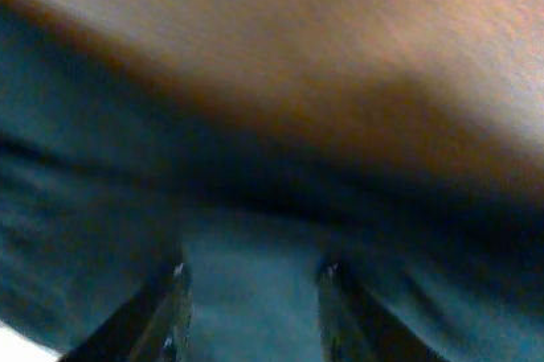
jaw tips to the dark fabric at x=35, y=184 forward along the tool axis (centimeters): 6.2
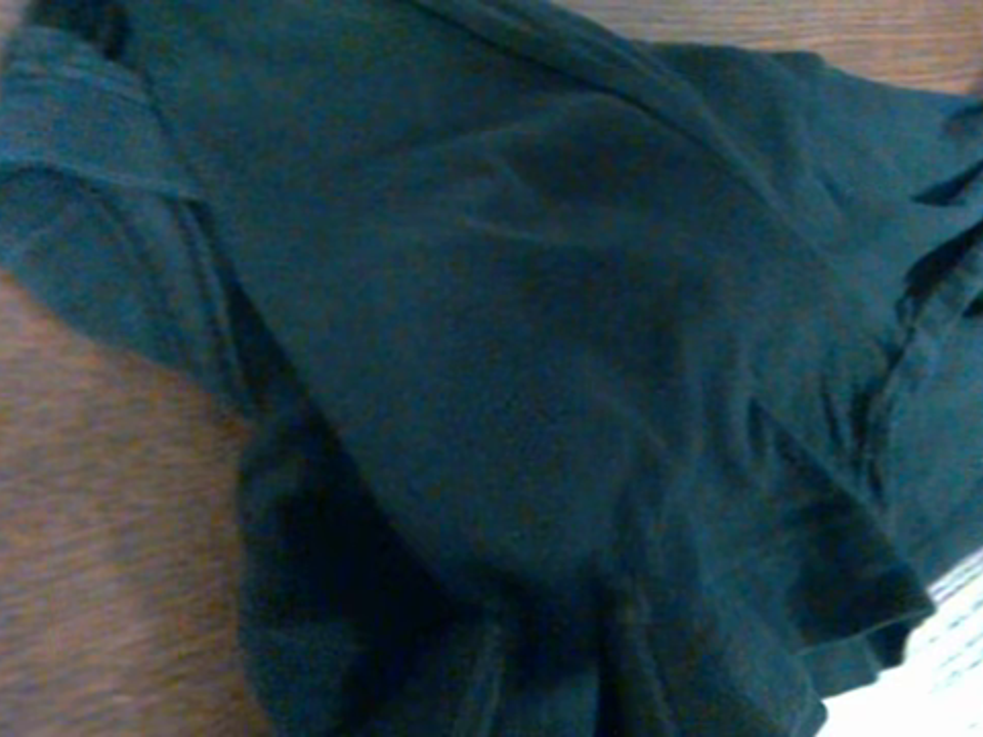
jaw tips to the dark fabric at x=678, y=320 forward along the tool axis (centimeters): 6.8
